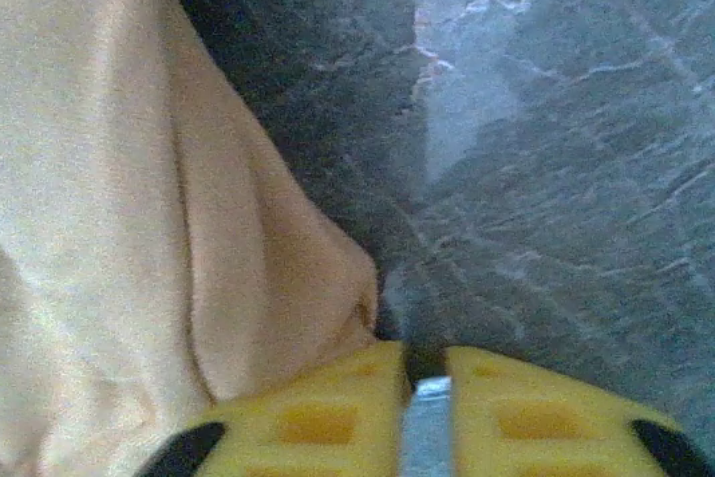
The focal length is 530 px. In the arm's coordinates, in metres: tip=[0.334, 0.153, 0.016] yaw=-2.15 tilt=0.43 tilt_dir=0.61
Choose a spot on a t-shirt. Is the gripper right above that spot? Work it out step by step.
T-shirt: pixel (83, 118)
Going straight down, the gripper lands at: (425, 364)
Gap right in the image ≈ -0.030 m
Gap up in the image ≈ 0.048 m
Image right, in the arm's axes = (cos(yaw), sin(yaw)) = (cos(-2.15), sin(-2.15)) = (-0.547, -0.837)
Image up, in the arm's axes = (-sin(yaw), cos(yaw)) = (0.837, -0.547)
Move = gap right × image right + gap up × image up = -0.030 × (-0.547, -0.837) + 0.048 × (0.837, -0.547) = (0.057, -0.001) m
New position = tip + move = (0.334, 0.153) + (0.057, -0.001) = (0.391, 0.152) m
Length of the move = √(0.057² + (-0.001)²) = 0.057 m
Lined up (within 0.02 m)? 0.057 ≥ 0.02, so no
